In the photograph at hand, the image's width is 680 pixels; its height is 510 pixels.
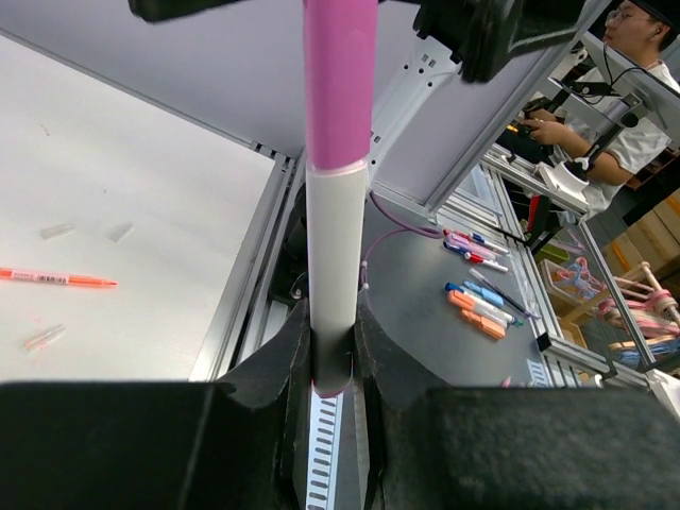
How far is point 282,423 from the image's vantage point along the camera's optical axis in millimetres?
61

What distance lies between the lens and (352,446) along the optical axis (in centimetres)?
45.5

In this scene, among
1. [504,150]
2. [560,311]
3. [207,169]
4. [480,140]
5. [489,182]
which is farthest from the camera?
[560,311]

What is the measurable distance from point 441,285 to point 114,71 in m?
0.715

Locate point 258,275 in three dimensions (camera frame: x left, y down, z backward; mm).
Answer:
(113, 23, -565)

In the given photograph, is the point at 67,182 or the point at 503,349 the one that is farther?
the point at 503,349

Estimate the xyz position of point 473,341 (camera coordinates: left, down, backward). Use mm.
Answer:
(-213, 134, -669)

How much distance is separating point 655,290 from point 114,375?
2398 millimetres

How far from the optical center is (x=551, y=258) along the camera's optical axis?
2.630 meters

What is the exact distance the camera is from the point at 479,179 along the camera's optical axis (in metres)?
1.149

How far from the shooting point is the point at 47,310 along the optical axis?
40.2 centimetres

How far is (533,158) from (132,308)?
137.9 cm

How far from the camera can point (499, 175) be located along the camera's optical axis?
124.1 cm

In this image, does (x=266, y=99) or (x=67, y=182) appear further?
(x=266, y=99)

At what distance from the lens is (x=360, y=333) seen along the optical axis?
11.0cm

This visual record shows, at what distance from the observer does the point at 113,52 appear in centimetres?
73.7
